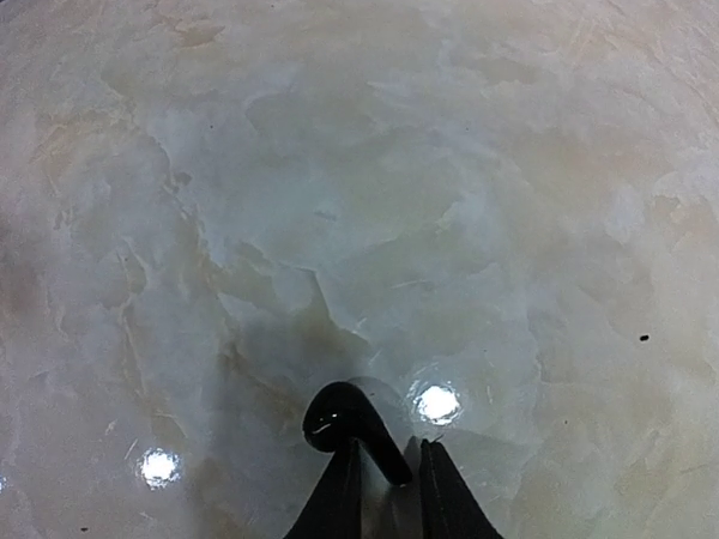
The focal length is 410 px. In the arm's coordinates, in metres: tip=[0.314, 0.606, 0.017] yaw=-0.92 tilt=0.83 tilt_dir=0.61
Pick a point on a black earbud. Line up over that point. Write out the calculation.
Black earbud: at (339, 416)
Going straight down, the gripper lands at: (390, 460)
Offset right in the picture ≈ -0.012 m
Offset up in the picture ≈ 0.012 m
Picture right, in the arm's axes = (cos(yaw), sin(yaw)) = (cos(-0.92), sin(-0.92)) = (0.606, -0.796)
Picture up, in the arm's axes = (-sin(yaw), cos(yaw)) = (0.796, 0.606)
Move = offset right · picture right + offset up · picture up = -0.012 · (0.606, -0.796) + 0.012 · (0.796, 0.606) = (0.002, 0.017) m
Target = tip + move = (0.314, 0.606) + (0.002, 0.017) = (0.316, 0.623) m
Length of the move = √(0.002² + 0.017²) = 0.017 m
Already lined up (within 0.02 m)? 0.017 < 0.02, so yes
